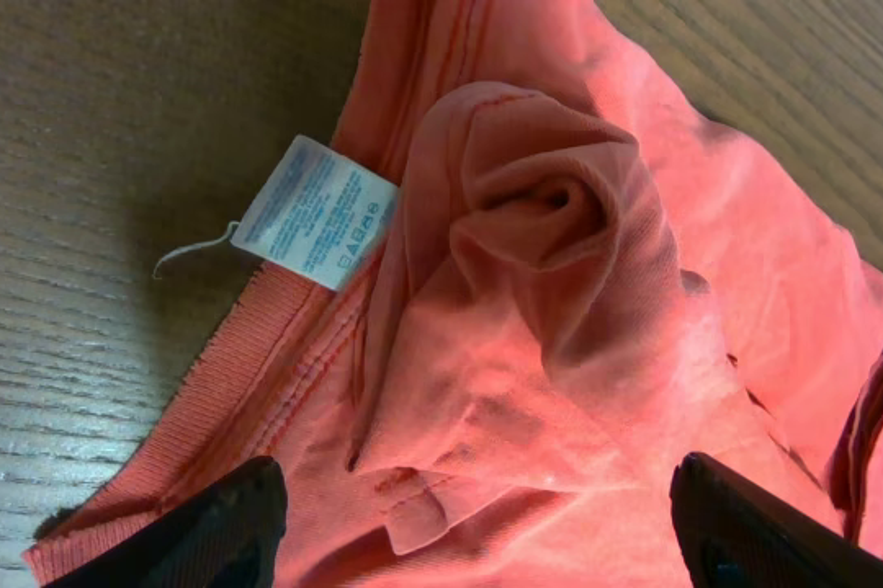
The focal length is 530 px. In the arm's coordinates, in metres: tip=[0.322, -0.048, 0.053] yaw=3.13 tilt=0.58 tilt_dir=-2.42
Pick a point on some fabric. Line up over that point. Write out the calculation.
Fabric: pixel (615, 311)
Where the gripper would land: (400, 415)
Offset right in the image ≈ 0.042 m
Offset up in the image ≈ 0.028 m
Image right, in the arm's axes = (cos(yaw), sin(yaw)) = (cos(3.13), sin(3.13)) = (-1.000, 0.012)
Image up, in the arm's axes = (-sin(yaw), cos(yaw)) = (-0.012, -1.000)
Move = offset right · image right + offset up · image up = 0.042 · (-1.000, 0.012) + 0.028 · (-0.012, -1.000) = (-0.042, -0.027) m
New position = tip + move = (0.322, -0.048) + (-0.042, -0.027) = (0.280, -0.075) m
Length of the move = √((-0.042)² + (-0.027)²) = 0.050 m
Lined up to begin with (within 0.02 m)? 0.050 ≥ 0.02, so no
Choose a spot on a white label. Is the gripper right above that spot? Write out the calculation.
White label: pixel (314, 222)
Where the gripper would land: (400, 415)
Offset right in the image ≈ -0.019 m
Offset up in the image ≈ 0.049 m
Image right, in the arm's axes = (cos(yaw), sin(yaw)) = (cos(3.13), sin(3.13)) = (-1.000, 0.012)
Image up, in the arm's axes = (-sin(yaw), cos(yaw)) = (-0.012, -1.000)
Move = offset right · image right + offset up · image up = -0.019 · (-1.000, 0.012) + 0.049 · (-0.012, -1.000) = (0.018, -0.049) m
New position = tip + move = (0.322, -0.048) + (0.018, -0.049) = (0.340, -0.097) m
Length of the move = √(0.018² + (-0.049)²) = 0.052 m
Lined up (within 0.02 m)? 0.052 ≥ 0.02, so no
